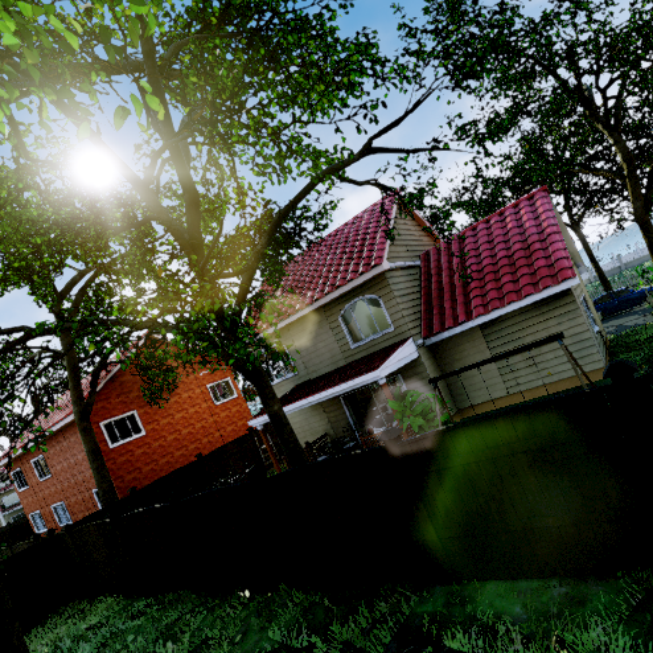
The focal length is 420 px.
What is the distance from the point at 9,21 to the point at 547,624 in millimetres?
8635

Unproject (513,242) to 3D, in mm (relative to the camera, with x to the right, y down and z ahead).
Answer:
(6588, -2883, 14951)

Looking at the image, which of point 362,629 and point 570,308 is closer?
point 362,629

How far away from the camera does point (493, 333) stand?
570 inches

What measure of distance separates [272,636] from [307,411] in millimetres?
11546

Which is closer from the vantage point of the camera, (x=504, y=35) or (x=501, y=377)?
(x=504, y=35)

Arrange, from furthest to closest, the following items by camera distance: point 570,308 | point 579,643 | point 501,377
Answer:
point 501,377 > point 570,308 > point 579,643

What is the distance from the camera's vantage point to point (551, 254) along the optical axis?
533 inches

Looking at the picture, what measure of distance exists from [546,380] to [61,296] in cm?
2110

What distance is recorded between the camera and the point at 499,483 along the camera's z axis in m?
5.38

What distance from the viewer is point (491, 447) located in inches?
212

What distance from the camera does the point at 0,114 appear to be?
5093 mm

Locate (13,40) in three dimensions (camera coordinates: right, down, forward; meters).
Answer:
(-2.69, -2.45, 3.99)

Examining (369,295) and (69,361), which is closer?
(369,295)

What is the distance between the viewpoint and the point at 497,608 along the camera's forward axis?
5.10 metres

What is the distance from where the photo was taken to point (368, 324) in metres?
19.3

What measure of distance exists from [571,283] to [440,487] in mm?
9508

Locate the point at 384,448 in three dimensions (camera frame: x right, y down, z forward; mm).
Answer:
(886, 1874, 6261)

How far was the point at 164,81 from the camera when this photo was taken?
34.2ft

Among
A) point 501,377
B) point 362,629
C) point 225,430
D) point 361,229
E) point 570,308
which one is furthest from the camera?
point 225,430

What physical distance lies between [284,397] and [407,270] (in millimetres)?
7005

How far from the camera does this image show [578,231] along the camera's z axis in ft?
104

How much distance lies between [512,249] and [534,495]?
11.5 meters
